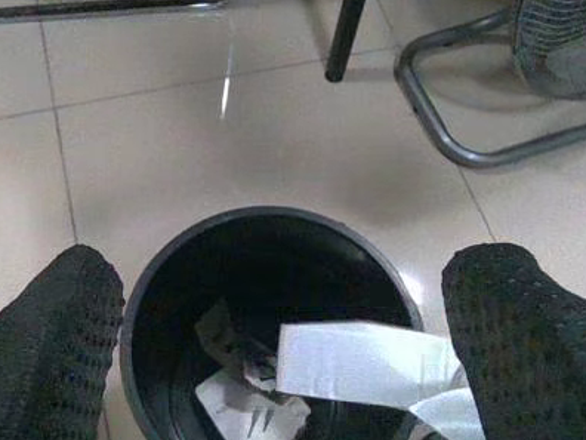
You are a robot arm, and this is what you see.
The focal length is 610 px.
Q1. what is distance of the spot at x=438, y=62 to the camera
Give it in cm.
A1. 99 centimeters

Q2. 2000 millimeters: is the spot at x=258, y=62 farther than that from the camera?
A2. No

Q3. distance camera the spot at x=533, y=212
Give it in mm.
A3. 895 millimeters

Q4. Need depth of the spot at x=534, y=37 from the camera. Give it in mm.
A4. 717 millimeters

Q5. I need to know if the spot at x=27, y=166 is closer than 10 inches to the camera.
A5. No

